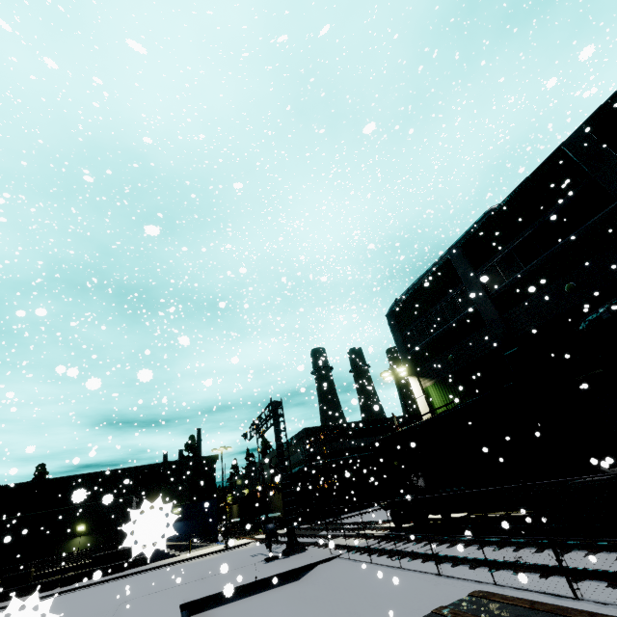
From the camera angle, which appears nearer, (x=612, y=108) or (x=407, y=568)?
(x=407, y=568)

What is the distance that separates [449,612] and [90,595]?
29.7 metres

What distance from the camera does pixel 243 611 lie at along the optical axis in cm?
1152

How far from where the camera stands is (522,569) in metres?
8.05

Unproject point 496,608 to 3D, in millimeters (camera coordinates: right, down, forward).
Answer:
(2234, 3559, 3656)

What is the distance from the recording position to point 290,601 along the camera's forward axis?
11508 mm

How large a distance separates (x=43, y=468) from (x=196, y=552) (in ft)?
149

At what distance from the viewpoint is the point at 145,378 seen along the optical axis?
3.69 meters

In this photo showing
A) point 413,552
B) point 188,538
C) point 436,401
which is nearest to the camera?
point 413,552

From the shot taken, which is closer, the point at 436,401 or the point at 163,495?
the point at 436,401

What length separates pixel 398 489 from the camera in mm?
17812

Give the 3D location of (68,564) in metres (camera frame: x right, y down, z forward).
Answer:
(-23.52, 25.12, 30.28)

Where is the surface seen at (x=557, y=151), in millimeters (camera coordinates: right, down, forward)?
(12515, -7867, 15492)

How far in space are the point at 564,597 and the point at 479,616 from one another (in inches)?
200

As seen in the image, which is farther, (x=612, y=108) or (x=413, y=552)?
(x=612, y=108)

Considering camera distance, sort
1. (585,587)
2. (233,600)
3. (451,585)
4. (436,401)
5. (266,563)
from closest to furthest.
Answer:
(585,587)
(451,585)
(233,600)
(266,563)
(436,401)

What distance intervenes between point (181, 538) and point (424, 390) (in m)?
39.2

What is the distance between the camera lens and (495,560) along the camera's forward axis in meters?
8.73

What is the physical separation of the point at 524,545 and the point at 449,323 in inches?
525

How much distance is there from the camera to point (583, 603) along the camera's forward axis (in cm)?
605

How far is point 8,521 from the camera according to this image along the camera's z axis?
99.9 ft

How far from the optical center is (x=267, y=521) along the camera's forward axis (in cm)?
1891

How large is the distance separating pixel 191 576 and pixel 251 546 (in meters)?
11.4
